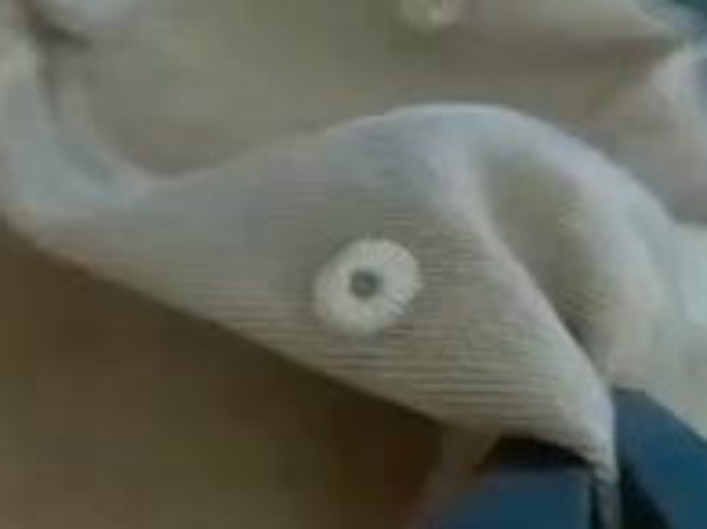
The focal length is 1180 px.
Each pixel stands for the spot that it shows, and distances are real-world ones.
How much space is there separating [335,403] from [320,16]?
7.2cm

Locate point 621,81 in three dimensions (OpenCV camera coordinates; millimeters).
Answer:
(42, -29, 181)

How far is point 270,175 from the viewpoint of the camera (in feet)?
0.350

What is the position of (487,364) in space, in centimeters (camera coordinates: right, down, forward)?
(1.1, 0.8, 9.5)

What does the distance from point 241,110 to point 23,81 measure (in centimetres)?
3.3

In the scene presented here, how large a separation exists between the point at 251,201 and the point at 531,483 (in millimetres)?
39

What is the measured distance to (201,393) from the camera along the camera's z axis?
0.620 feet

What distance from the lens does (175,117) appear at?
15.7cm

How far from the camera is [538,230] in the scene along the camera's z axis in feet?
0.352

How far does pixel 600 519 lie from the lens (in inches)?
3.19

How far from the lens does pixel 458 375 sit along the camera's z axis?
9.5 centimetres

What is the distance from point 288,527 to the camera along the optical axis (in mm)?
190

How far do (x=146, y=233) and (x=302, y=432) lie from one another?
0.315ft

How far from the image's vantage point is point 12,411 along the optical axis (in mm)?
164

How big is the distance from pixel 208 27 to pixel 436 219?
75 millimetres

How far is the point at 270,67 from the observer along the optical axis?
6.57 inches

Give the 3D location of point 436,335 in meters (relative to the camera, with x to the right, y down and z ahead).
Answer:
(0.007, 0.006, 0.097)
